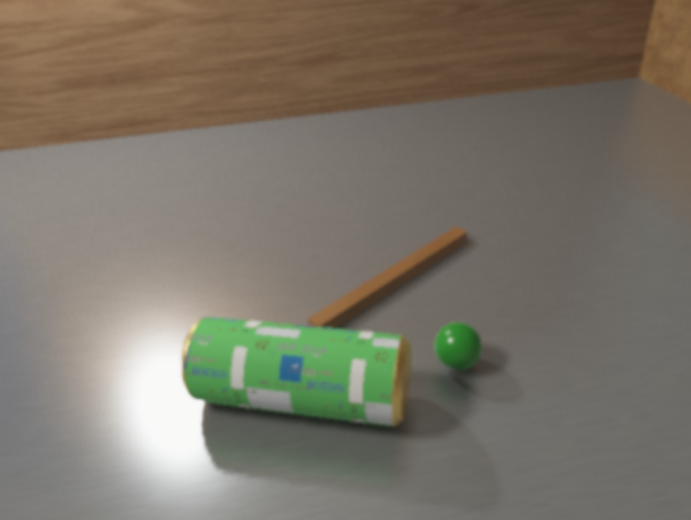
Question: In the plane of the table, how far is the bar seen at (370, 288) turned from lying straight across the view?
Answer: About 44°.

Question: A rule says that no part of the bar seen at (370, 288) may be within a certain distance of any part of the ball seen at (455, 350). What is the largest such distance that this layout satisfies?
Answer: About 2.9 inches.

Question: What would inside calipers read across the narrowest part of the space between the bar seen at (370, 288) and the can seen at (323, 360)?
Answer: About 1.4 inches.

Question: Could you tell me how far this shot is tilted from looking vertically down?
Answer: About 57°.

